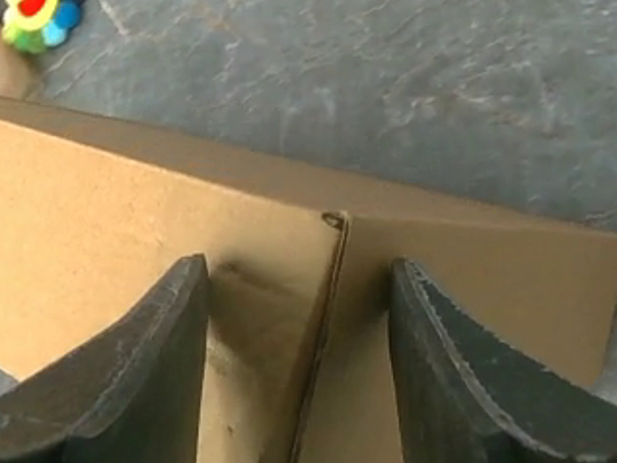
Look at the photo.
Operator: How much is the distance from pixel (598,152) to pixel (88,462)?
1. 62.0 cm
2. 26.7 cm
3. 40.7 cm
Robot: 2. 26.7 cm
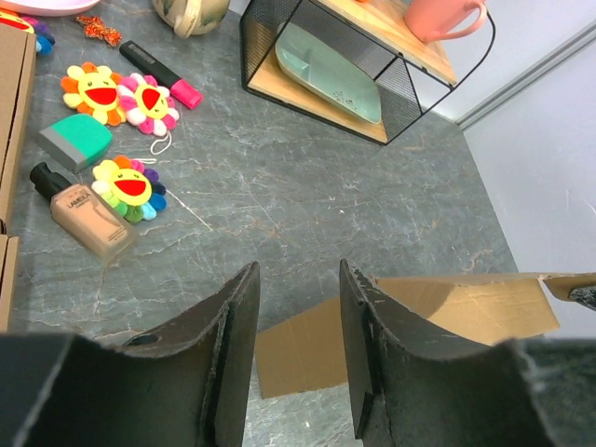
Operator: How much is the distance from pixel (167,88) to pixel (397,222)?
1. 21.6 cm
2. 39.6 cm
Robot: 2. 39.6 cm
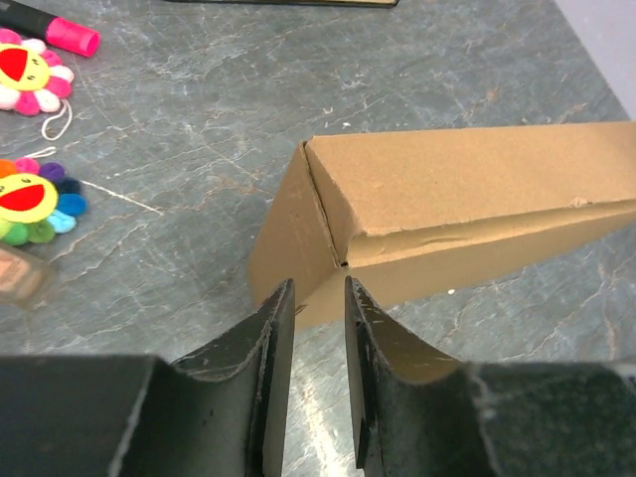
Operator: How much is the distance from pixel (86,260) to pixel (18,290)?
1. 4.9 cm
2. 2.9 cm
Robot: 1. 4.9 cm
